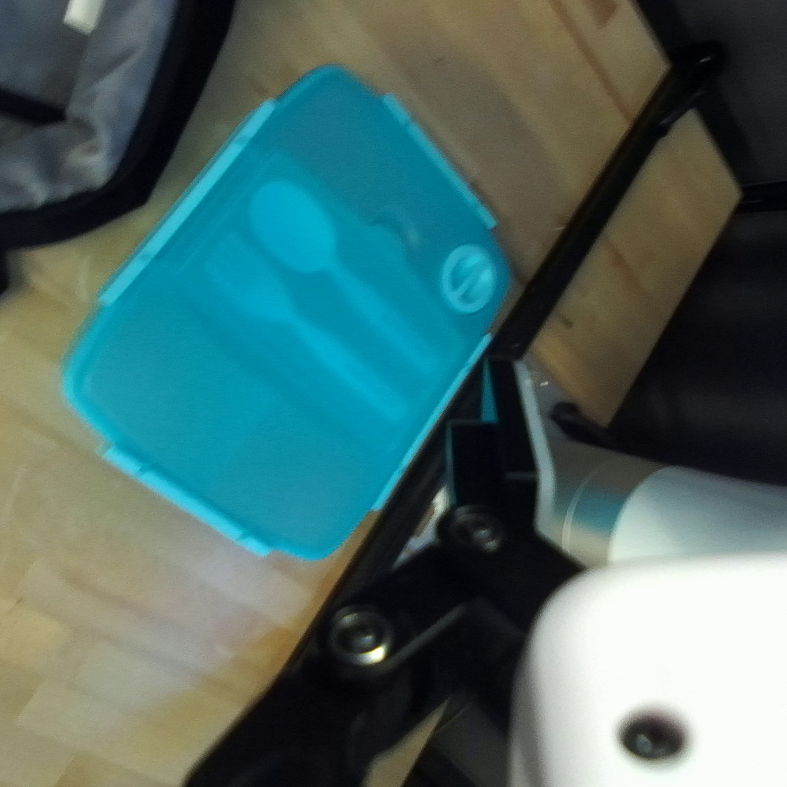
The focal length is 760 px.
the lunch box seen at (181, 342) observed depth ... 37 centimeters
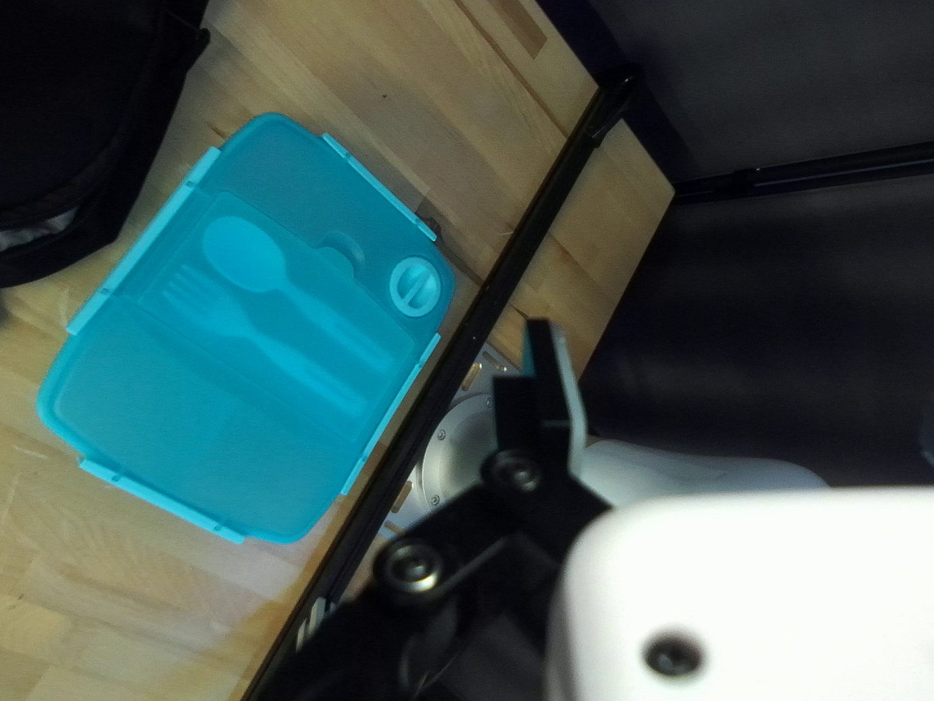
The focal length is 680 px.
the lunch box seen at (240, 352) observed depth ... 40 centimeters
